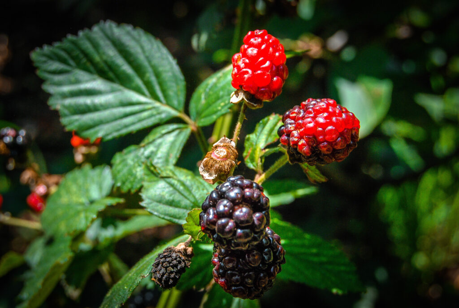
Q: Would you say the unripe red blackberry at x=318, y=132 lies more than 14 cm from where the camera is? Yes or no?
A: no
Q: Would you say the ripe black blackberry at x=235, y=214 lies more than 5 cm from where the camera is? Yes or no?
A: yes
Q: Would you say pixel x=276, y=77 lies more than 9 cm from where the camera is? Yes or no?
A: yes
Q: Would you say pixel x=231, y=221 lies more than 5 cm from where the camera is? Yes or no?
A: yes
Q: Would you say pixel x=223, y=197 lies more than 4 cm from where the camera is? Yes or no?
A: yes
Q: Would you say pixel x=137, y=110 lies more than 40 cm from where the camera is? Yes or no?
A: no
